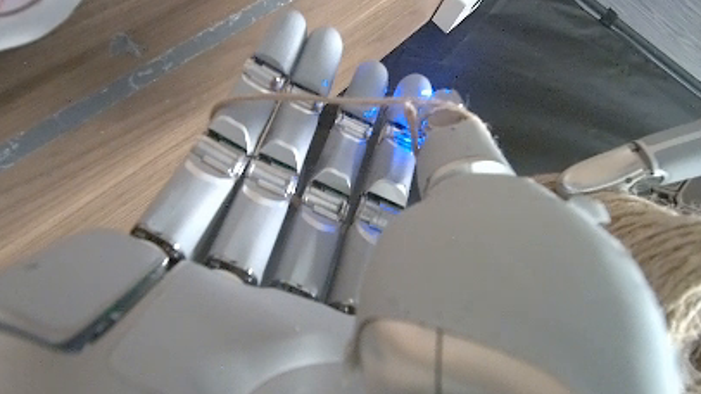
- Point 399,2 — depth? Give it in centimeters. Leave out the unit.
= 59.4
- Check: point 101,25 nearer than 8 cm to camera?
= no
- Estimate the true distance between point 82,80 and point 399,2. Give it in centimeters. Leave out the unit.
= 49.6
